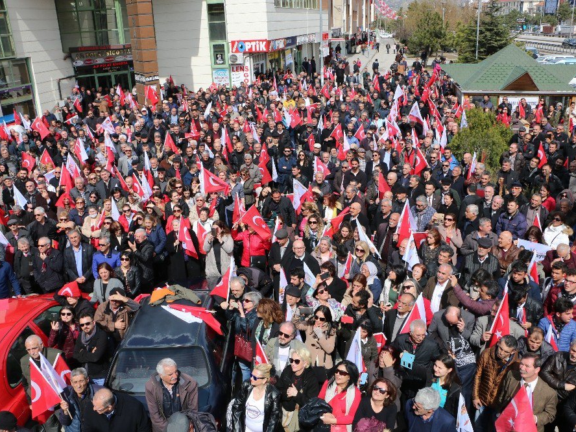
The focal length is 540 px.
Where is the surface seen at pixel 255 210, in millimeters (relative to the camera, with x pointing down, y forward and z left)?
(-85, 8360, 497)

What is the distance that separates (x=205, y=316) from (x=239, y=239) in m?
2.61

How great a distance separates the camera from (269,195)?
961cm

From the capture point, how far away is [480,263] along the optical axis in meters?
7.07

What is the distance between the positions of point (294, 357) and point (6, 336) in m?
2.93

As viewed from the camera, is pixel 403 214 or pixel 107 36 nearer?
pixel 403 214

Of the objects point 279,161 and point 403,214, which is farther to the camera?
point 279,161

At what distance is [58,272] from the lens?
8176mm

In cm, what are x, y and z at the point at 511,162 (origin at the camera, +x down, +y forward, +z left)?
(-108, 1083, -452)

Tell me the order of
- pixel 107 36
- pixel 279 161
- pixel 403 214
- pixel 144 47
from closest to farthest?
pixel 403 214 < pixel 279 161 < pixel 144 47 < pixel 107 36

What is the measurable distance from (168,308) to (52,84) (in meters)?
23.9

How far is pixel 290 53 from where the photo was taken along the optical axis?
38.0 metres

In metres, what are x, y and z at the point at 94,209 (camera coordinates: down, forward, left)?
(-0.12, 9.19, 3.28)

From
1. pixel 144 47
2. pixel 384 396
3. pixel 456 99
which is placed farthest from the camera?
pixel 144 47

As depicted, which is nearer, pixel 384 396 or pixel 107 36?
pixel 384 396

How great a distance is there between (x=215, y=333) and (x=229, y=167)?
22.8 feet

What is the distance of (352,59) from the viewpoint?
56.0 meters

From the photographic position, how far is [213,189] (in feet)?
34.0

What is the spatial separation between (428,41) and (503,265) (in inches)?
1941

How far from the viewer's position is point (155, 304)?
20.7ft

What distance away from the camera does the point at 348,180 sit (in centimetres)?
1038

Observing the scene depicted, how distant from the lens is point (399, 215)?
26.4ft

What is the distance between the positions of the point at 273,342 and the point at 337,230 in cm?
306
